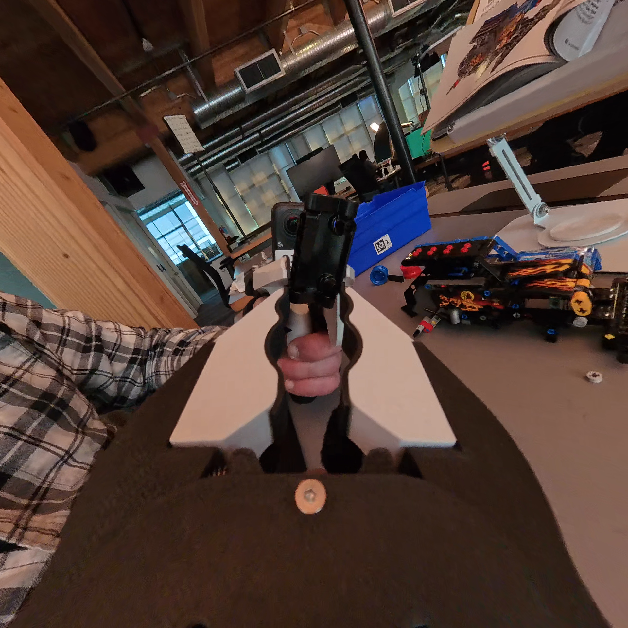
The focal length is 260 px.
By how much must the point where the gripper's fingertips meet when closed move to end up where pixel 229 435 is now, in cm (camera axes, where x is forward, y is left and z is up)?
(-8.9, 2.1, -4.4)

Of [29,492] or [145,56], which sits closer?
[29,492]

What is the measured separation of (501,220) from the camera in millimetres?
462

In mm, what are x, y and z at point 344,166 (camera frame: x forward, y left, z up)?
(2655, -305, 1485)

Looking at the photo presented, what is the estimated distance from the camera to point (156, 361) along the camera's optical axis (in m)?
0.390

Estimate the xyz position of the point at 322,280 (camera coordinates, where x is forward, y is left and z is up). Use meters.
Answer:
(0.136, -0.004, 0.017)

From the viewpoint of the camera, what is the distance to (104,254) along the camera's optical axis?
0.601 m

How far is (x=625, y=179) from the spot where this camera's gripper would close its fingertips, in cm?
53.1

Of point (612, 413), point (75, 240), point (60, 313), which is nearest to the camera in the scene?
point (612, 413)

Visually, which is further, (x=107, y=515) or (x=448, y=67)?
(x=448, y=67)

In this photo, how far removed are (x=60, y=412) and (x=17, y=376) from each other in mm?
47

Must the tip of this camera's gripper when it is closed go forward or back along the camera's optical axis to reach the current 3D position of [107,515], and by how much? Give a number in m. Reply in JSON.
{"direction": "back", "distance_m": 0.103}

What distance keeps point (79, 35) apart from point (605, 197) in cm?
411.5

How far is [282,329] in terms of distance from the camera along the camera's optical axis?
0.105 m

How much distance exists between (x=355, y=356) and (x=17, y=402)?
29.7cm

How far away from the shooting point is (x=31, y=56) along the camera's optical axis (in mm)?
2696

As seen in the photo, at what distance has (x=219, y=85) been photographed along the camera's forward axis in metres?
3.917

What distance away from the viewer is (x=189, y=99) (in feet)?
13.875

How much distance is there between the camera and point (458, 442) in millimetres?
63

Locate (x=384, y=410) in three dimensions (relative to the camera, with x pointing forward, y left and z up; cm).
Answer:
(7.0, -1.9, -2.6)

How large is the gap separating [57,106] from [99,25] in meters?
1.217

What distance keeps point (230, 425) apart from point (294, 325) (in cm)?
17.9

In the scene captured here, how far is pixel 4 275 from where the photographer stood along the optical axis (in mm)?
1876

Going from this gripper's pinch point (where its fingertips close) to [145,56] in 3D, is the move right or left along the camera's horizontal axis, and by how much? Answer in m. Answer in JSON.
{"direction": "left", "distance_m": 2.202}

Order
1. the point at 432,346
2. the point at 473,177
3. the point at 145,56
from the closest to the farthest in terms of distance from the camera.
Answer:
1. the point at 432,346
2. the point at 473,177
3. the point at 145,56

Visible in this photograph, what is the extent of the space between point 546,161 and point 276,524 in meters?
2.560

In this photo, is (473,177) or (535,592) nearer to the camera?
(535,592)
